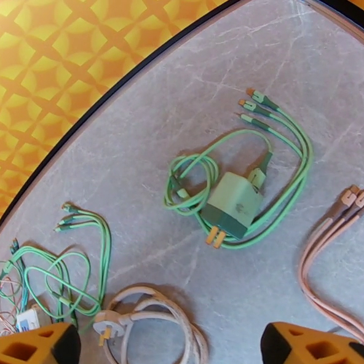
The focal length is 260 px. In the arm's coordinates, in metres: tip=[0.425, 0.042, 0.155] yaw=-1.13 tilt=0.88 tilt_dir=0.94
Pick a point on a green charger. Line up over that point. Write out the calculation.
Green charger: at (232, 206)
Where the gripper would land: (255, 292)
Error right in the picture ≈ -0.005 m
Error up in the picture ≈ 0.071 m
Picture right, in the arm's axes = (cos(yaw), sin(yaw)) = (cos(-1.13), sin(-1.13)) = (0.427, -0.904)
Picture up, in the arm's axes = (-sin(yaw), cos(yaw)) = (0.904, 0.427)
Move = error right × picture right + error up × picture up = -0.005 × (0.427, -0.904) + 0.071 × (0.904, 0.427) = (0.062, 0.035) m
Target = tip + move = (0.425, 0.042) + (0.062, 0.035) = (0.487, 0.077) m
Length of the move = √(0.062² + 0.035²) = 0.071 m
Lined up to begin with (within 0.02 m)? 0.071 ≥ 0.02, so no
